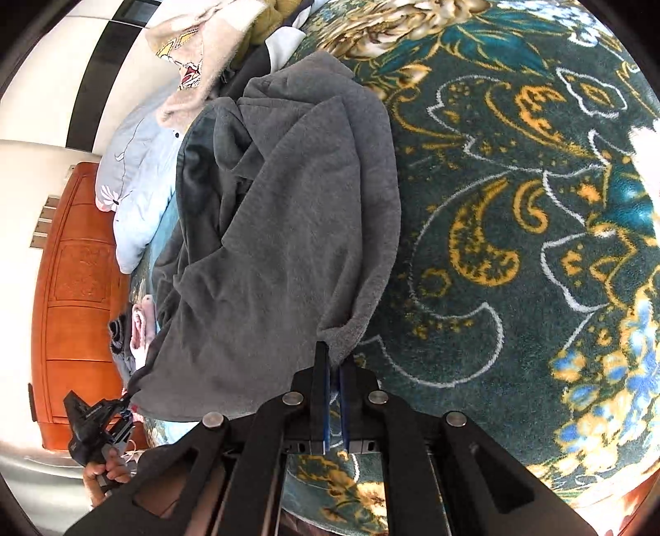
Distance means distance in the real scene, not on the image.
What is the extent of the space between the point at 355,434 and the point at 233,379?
174mm

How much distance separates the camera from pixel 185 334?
0.846 ft

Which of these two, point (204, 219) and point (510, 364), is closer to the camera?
point (510, 364)

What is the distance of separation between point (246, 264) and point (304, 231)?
7.5cm

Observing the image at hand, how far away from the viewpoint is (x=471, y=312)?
0.379 ft

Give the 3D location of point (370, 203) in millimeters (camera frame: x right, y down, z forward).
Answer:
(25, -48, 144)

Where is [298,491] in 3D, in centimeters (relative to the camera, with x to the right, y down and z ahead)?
(-3.0, 20.2, 18.4)

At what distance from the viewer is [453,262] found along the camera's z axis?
0.407 feet

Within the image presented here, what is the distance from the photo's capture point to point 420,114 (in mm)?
139

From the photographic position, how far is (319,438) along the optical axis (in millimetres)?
68

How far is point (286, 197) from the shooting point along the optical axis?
0.176m

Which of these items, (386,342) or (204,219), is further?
(204,219)

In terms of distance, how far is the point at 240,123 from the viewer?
0.202 m

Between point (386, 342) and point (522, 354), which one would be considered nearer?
point (522, 354)

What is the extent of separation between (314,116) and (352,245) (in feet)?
0.330

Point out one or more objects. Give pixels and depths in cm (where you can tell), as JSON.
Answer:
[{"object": "orange wooden cabinet", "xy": [74, 289]}, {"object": "grey garment", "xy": [289, 206], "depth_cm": 17.6}]

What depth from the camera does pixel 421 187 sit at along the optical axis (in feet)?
0.454

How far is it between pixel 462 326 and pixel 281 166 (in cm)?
15.8
